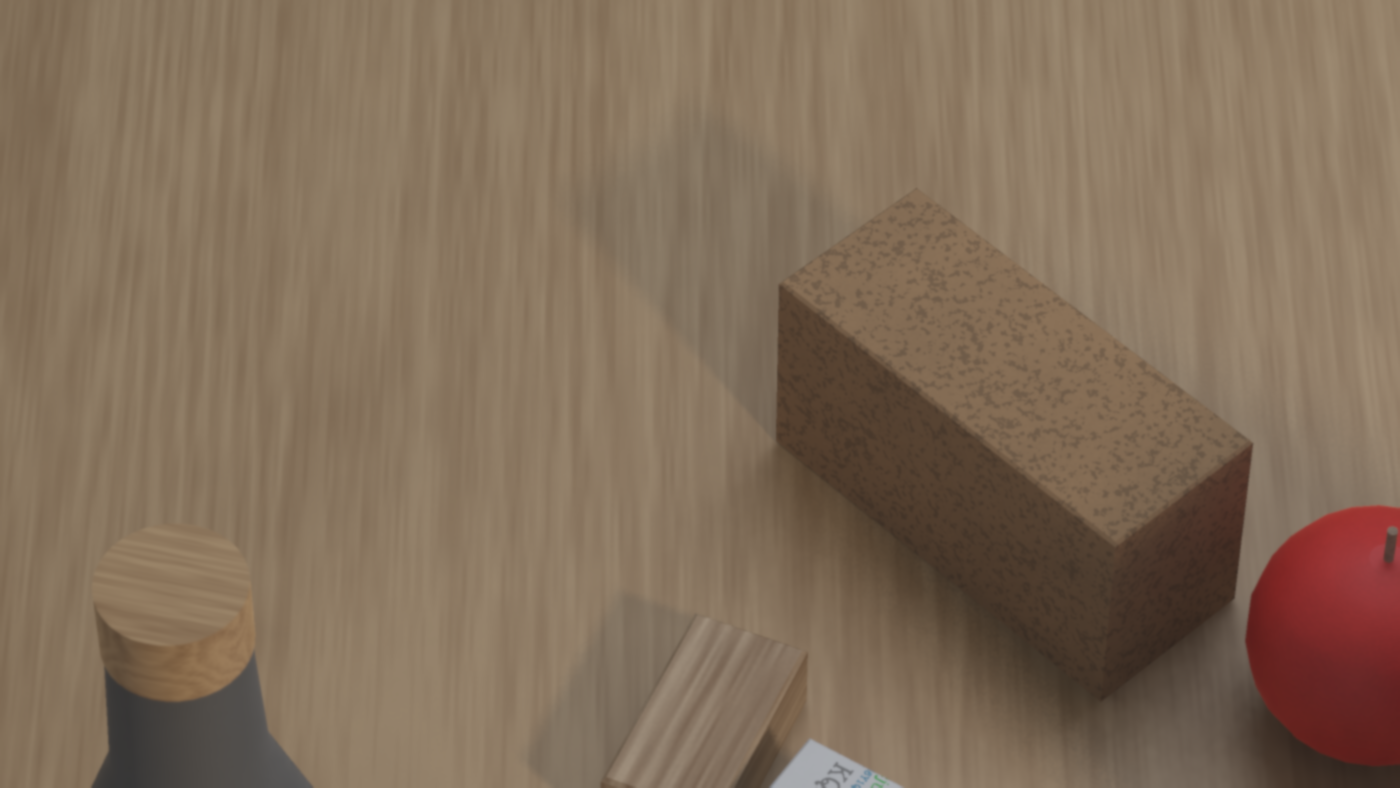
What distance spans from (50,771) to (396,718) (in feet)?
0.273

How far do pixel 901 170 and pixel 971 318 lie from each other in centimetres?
12.2

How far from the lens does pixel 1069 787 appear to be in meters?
1.290

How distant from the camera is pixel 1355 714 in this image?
1.260 meters

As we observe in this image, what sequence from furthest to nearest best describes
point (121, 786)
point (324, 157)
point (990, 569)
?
1. point (324, 157)
2. point (990, 569)
3. point (121, 786)

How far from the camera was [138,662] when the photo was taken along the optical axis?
1.029 m

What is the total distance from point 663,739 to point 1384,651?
16.9 cm

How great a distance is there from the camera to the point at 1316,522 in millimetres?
1282

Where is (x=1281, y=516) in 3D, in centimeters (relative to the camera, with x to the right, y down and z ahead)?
(14.4, 3.0, 134.6)

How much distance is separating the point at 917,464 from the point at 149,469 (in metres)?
0.194

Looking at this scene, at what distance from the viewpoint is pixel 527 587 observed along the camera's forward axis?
1.330 meters

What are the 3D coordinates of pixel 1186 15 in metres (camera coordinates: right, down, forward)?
(0.131, -0.102, 1.461)

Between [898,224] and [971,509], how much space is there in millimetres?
75

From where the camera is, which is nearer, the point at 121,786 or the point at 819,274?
the point at 121,786

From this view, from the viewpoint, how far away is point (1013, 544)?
129.8 cm

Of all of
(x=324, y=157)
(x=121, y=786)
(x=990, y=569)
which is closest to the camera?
(x=121, y=786)

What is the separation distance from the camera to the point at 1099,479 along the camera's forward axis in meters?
1.275

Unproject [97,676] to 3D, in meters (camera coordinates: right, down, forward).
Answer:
(-0.145, 0.068, 1.312)

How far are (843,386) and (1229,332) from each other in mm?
121

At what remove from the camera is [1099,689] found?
130.3cm

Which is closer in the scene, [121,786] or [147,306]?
[121,786]

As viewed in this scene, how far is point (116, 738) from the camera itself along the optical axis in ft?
3.463
